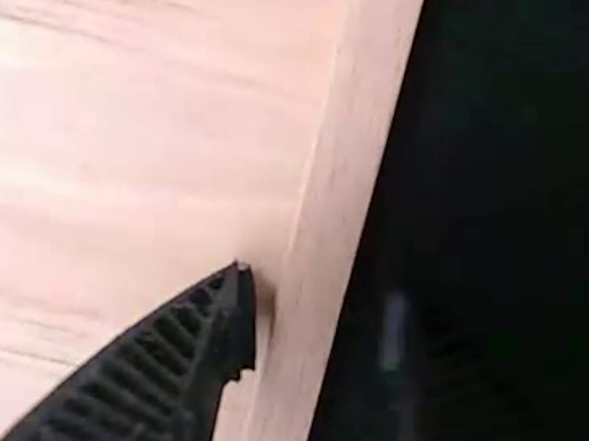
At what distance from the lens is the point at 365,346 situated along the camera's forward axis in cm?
12.6

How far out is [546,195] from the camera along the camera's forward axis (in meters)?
0.12

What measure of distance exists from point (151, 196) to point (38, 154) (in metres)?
0.02

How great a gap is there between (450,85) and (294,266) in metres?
0.04

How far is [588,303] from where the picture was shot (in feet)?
0.40

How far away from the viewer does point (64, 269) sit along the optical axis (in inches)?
4.86

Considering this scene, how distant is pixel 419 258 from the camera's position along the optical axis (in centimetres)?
12.1

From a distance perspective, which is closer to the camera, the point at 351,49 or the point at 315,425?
the point at 351,49

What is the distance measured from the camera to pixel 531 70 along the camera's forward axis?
0.11 meters

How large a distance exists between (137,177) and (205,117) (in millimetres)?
15

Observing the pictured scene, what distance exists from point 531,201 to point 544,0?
31mm

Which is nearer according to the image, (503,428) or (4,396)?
(503,428)

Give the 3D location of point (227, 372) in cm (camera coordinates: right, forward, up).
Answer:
(-1.0, 11.6, -2.4)

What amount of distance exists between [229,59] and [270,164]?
0.02 m

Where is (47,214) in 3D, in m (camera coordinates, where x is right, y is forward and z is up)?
(-0.040, 0.120, 0.001)

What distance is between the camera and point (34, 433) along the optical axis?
0.297ft

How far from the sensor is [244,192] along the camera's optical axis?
0.12 metres

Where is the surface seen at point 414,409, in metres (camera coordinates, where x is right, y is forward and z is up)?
(0.016, 0.099, -0.025)

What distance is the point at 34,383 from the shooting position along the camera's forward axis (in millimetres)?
131

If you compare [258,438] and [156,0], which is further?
[258,438]

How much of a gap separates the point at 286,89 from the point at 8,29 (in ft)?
0.14
